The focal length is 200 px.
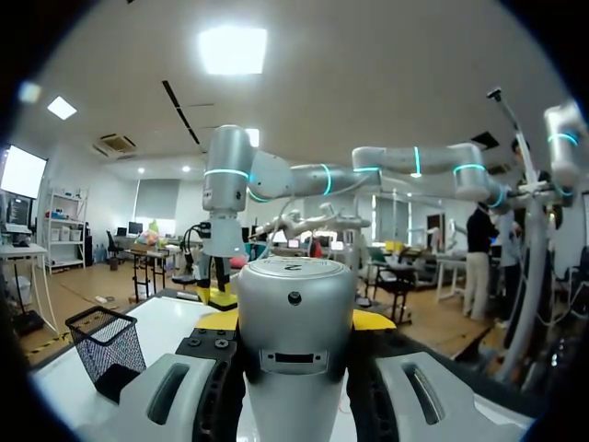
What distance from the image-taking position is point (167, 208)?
168.59 inches

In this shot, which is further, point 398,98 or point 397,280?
point 397,280

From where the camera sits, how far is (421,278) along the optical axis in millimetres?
3879

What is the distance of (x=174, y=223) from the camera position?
14.217ft

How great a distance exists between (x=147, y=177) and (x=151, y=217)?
1.163 m

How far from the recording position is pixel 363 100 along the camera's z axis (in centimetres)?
191.3

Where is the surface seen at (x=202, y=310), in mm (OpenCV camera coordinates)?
(-258, 220, 440)

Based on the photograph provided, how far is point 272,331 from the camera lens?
6.8cm

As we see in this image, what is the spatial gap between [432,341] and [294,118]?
3.256 m

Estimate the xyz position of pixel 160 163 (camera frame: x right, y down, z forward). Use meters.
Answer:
(-3.146, -1.468, 3.437)

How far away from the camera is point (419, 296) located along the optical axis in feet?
9.993

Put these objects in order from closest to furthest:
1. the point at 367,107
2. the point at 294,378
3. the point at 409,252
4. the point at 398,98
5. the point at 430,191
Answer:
the point at 294,378, the point at 398,98, the point at 367,107, the point at 409,252, the point at 430,191

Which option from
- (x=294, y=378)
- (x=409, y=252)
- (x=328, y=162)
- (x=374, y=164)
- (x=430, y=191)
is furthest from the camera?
(x=430, y=191)

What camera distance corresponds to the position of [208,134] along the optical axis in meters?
2.800

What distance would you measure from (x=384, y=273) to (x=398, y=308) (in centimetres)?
59.6

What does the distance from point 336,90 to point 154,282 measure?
3.302 meters

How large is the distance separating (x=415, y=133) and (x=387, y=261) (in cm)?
201.1

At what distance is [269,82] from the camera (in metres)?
1.707

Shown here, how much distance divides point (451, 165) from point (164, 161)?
470.8 cm

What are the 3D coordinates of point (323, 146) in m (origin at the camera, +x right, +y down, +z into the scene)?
(0.442, -1.472, 3.309)

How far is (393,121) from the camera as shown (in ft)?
7.251

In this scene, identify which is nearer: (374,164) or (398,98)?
(374,164)

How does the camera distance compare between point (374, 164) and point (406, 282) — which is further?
point (406, 282)
